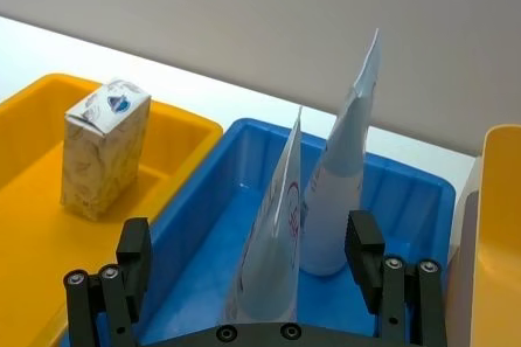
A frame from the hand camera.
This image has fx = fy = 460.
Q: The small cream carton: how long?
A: 11.2 centimetres
